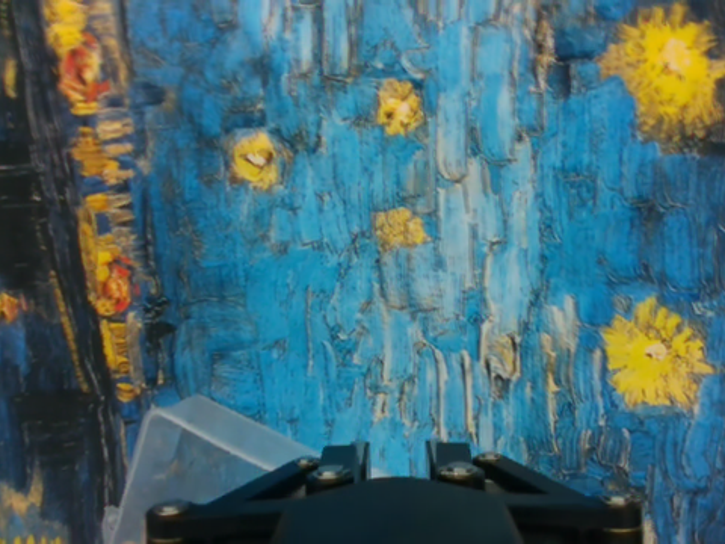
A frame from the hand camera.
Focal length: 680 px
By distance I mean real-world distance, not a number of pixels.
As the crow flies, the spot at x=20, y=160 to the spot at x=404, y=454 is 233 mm.
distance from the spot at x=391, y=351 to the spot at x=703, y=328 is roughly 139 mm
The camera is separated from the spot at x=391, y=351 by 319 mm.
